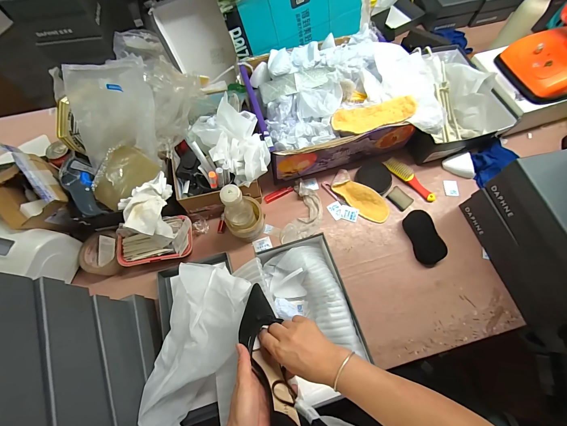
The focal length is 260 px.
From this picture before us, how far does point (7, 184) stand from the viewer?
59.1cm

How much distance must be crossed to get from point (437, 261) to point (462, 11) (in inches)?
34.55

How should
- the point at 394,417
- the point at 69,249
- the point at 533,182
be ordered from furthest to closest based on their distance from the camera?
the point at 69,249, the point at 533,182, the point at 394,417

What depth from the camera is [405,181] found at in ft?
2.32

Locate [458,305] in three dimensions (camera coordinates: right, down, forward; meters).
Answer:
(0.397, 0.211, 0.602)

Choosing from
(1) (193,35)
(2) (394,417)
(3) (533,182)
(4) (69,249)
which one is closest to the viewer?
(2) (394,417)

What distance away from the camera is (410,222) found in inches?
26.06

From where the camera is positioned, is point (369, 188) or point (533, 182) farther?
point (369, 188)

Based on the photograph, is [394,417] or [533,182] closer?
[394,417]

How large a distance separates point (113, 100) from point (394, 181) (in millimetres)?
676

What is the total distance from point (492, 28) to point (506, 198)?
75.5 centimetres

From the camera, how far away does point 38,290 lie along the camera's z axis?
338mm

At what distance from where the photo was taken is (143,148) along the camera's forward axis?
584mm

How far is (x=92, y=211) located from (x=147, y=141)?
18.1cm

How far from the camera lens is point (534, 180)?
0.52m

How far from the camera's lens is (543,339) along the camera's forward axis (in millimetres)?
847

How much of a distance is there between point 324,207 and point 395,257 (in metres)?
0.21

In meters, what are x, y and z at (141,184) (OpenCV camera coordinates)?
(-0.312, -0.064, 0.582)

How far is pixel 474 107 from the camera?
2.317 ft

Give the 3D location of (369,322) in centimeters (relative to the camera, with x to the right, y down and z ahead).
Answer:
(19.5, 24.7, 59.8)

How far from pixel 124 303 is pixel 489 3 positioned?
1365 mm

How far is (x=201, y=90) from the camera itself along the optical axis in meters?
0.67
